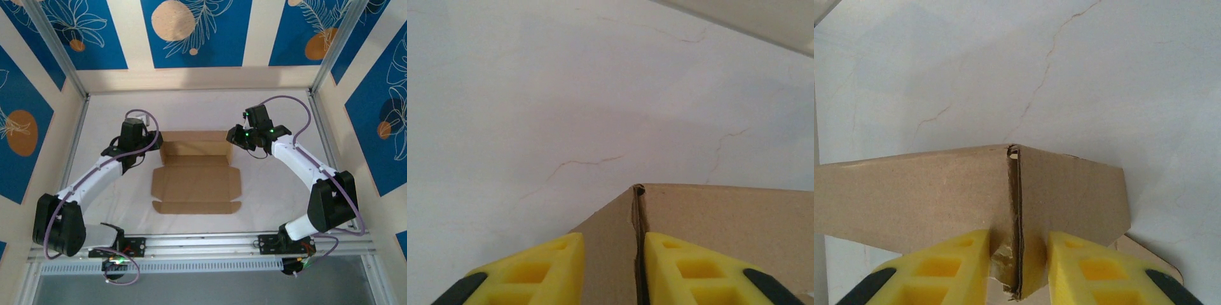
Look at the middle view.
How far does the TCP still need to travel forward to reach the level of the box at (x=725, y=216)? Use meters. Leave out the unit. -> 0.026
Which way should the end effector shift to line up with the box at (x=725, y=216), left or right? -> right
